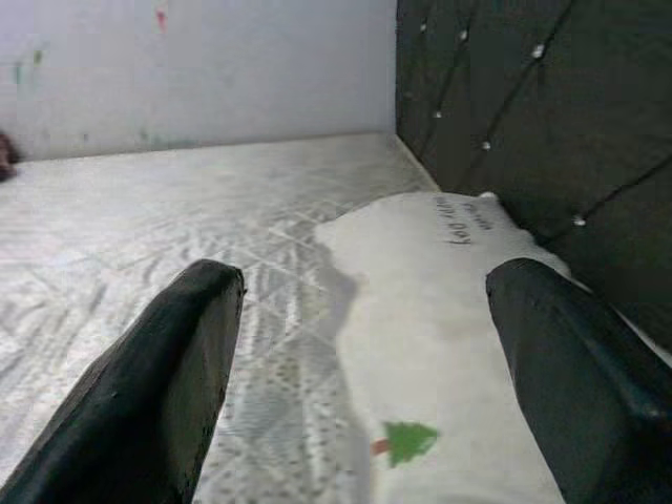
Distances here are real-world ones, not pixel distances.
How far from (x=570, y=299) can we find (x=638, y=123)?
469 millimetres

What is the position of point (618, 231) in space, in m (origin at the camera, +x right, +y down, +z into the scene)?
(0.318, -0.019, 0.483)

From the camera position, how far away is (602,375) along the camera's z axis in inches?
2.57

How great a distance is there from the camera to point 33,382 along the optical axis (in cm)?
59.3

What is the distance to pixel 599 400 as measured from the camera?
66 millimetres

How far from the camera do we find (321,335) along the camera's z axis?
0.651m

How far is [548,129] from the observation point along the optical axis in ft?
1.944

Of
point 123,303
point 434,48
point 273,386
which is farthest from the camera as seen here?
point 434,48

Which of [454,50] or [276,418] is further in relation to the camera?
[454,50]

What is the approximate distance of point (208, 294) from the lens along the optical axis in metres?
0.082

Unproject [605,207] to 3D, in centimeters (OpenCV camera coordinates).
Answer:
(31.4, -4.8, 50.0)

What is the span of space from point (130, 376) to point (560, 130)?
62.6cm

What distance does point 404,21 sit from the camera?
1.197m

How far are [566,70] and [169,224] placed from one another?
0.820 m

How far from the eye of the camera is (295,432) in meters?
0.513

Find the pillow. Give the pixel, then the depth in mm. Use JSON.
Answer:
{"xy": [452, 315], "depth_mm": 432}
